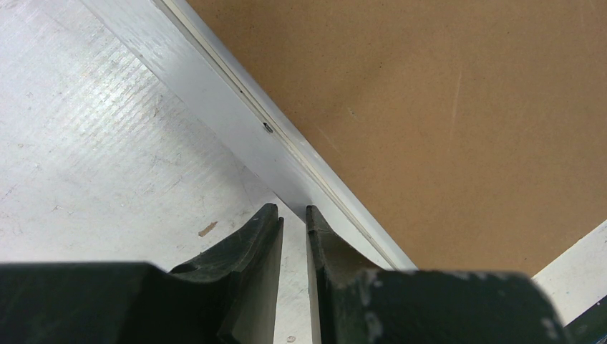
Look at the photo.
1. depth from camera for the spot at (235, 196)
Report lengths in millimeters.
about 165 mm
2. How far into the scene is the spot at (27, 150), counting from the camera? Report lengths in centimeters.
about 13.2 cm
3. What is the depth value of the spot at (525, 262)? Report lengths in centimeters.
about 20.5 cm
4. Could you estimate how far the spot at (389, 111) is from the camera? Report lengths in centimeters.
about 14.1 cm
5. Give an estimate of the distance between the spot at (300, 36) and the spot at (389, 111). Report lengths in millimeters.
about 52 mm
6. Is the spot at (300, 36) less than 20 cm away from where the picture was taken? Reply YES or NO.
YES
